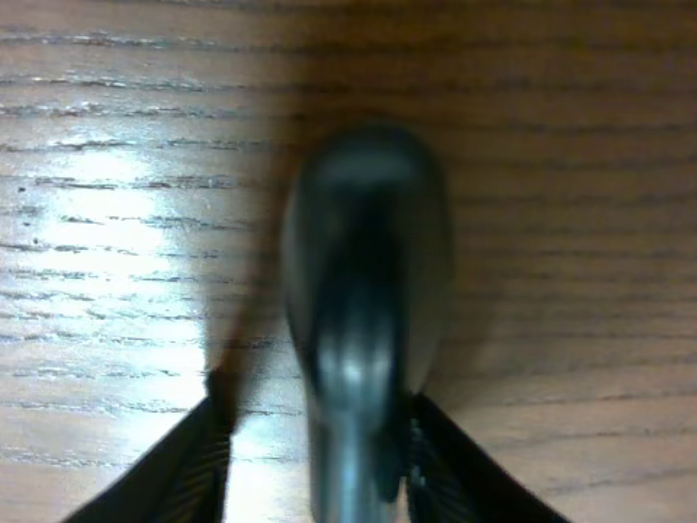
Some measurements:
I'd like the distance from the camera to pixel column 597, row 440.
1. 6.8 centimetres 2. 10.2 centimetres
2

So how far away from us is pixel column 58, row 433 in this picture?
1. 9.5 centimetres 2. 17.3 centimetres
1

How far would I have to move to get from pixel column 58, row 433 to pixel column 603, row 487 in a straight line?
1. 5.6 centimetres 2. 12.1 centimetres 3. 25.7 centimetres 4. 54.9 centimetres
2

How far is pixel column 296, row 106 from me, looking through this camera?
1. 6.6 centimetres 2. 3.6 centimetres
1

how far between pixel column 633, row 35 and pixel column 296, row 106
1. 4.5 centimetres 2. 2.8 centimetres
1

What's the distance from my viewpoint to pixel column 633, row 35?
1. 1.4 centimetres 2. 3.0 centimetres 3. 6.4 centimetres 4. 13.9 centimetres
3

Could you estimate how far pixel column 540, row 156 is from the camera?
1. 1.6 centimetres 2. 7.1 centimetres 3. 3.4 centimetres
2

